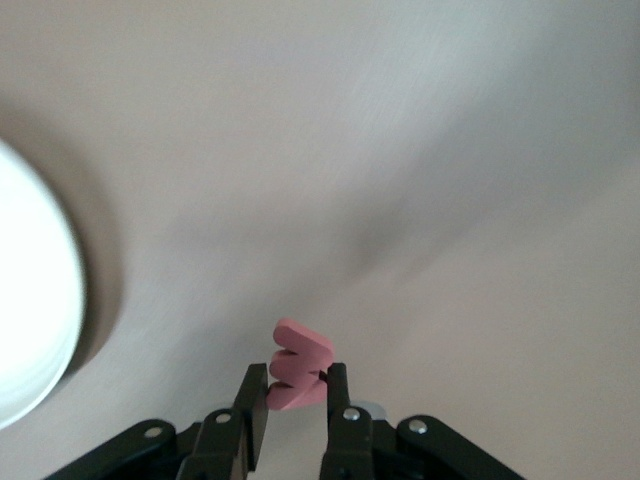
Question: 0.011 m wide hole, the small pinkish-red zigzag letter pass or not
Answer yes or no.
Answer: no

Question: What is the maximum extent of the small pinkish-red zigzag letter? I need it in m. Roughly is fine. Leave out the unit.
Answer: 0.03

